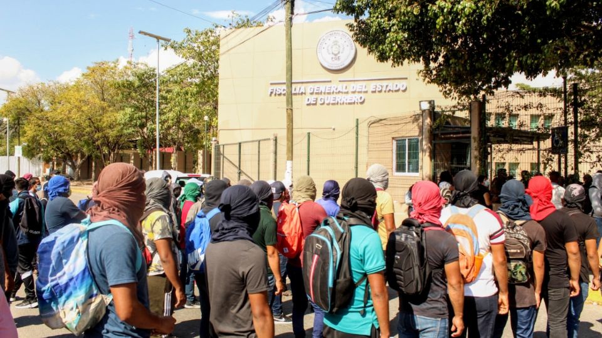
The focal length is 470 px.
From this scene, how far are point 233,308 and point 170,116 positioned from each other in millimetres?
28366

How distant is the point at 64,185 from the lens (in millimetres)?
5902

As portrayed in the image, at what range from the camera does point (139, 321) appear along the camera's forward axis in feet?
8.28

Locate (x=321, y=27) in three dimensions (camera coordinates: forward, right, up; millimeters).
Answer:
(20375, 880, 6109)

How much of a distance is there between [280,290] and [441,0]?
608cm

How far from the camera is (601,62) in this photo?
998cm

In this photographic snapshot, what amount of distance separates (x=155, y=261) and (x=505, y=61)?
7782 mm

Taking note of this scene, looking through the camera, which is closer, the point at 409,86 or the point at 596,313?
the point at 596,313

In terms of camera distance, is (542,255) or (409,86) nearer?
(542,255)

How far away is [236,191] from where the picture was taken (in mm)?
3354

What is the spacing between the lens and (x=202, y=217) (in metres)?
4.91

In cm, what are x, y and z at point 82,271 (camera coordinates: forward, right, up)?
(247, -115, -54)

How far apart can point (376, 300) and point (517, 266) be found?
5.63 ft

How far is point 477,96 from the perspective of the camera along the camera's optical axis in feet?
40.0

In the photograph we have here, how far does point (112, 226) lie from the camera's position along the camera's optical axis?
2.52m

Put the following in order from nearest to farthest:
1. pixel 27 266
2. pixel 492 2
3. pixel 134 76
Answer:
pixel 27 266, pixel 492 2, pixel 134 76

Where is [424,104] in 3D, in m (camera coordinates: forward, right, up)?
(11.88, 3.12, 1.62)

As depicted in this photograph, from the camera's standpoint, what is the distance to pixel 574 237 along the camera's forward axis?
4566 millimetres

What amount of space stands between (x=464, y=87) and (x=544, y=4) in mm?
3725

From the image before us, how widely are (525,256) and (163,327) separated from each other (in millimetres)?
3157

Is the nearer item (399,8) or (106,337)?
(106,337)

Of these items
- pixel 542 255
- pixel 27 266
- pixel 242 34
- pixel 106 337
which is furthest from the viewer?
pixel 242 34

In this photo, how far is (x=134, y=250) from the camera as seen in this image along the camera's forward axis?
8.28 feet
